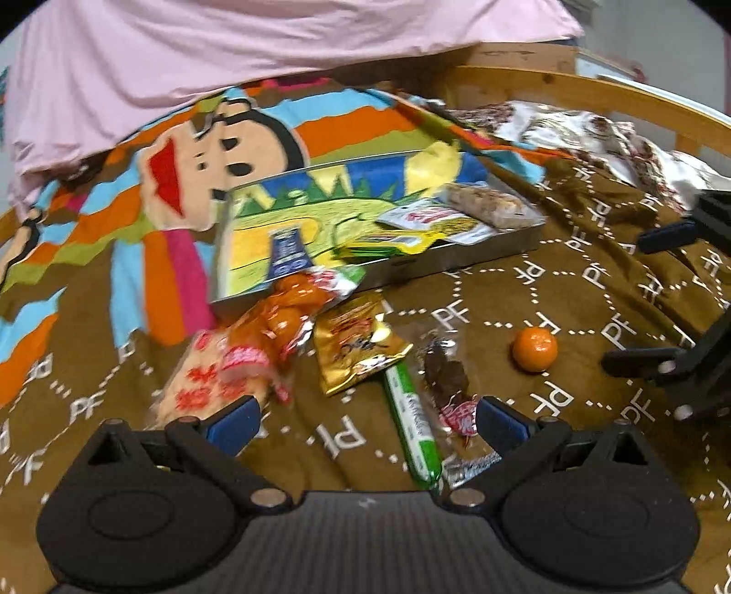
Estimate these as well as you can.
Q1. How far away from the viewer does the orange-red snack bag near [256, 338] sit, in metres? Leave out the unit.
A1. 0.217

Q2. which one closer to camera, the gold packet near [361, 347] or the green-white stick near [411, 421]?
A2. green-white stick

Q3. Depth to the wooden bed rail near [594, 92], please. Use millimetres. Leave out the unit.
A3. 408

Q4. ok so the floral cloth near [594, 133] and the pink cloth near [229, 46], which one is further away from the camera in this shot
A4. pink cloth

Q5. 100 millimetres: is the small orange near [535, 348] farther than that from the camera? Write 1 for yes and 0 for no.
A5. 1

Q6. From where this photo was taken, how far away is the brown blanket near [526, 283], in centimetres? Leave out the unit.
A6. 28.5

